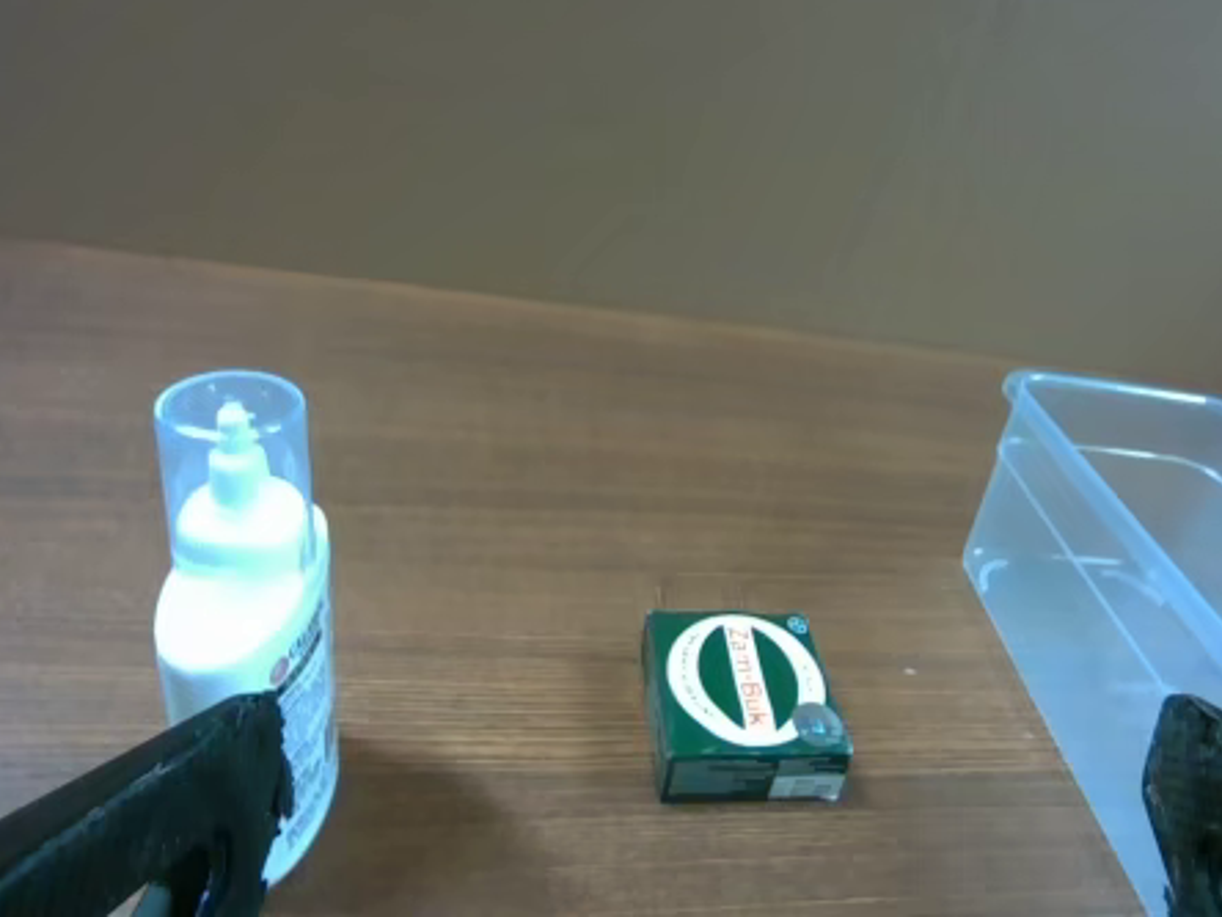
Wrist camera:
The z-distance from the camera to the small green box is 11.3 inches.
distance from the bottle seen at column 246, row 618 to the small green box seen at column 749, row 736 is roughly 6.2 inches
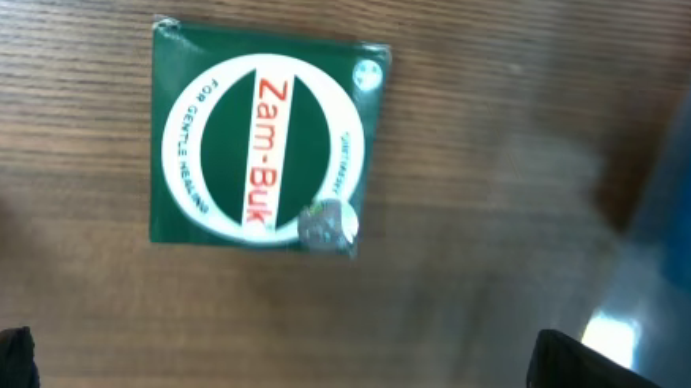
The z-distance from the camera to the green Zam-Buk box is 5.5 inches.
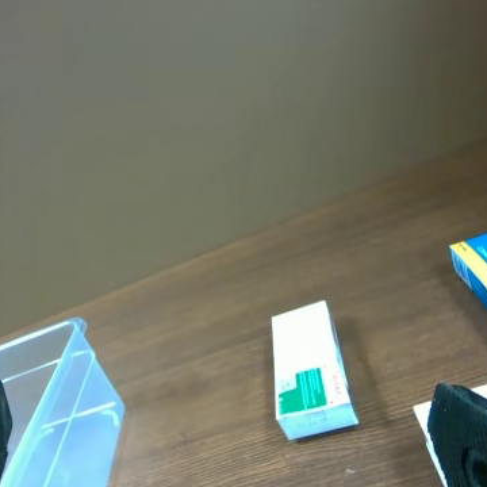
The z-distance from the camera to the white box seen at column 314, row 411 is 11.5 inches.
